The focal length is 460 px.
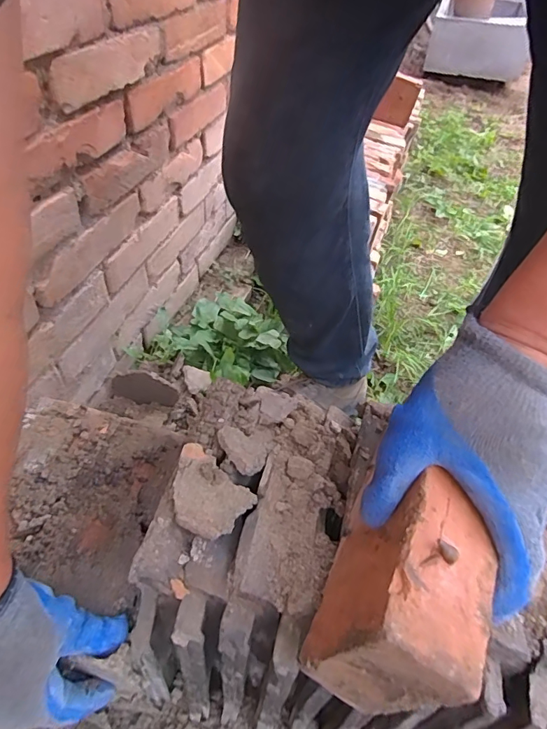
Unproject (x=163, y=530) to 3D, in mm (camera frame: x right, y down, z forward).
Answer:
(-86, 130, 358)

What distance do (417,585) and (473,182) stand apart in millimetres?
1785

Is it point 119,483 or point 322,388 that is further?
point 322,388

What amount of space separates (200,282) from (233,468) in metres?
0.737

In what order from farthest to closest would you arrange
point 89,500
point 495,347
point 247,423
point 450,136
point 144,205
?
point 450,136
point 144,205
point 89,500
point 247,423
point 495,347

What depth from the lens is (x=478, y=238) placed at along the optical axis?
139.3cm

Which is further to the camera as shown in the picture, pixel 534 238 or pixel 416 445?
pixel 534 238

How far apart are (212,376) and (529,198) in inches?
21.55

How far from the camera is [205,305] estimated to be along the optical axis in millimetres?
960

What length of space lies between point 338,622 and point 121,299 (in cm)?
61.7

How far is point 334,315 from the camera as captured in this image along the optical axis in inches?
25.03

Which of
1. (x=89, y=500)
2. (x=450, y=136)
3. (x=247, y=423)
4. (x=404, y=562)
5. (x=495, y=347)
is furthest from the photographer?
(x=450, y=136)

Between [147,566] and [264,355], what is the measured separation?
1.966 feet

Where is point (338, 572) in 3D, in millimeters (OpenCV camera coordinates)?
(44, 143, 314)

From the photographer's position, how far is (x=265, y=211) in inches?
20.04

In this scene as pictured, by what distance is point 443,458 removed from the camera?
10.23 inches

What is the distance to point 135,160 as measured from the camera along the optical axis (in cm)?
68.1

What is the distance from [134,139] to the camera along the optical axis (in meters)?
0.668

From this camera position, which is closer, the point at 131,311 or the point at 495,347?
the point at 495,347

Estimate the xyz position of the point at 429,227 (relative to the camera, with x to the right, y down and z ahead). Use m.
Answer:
(0.491, -0.429, 1.435)

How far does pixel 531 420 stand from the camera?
0.252 metres

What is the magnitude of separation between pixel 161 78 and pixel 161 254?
27.8cm

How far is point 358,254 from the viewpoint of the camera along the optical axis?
0.613 m
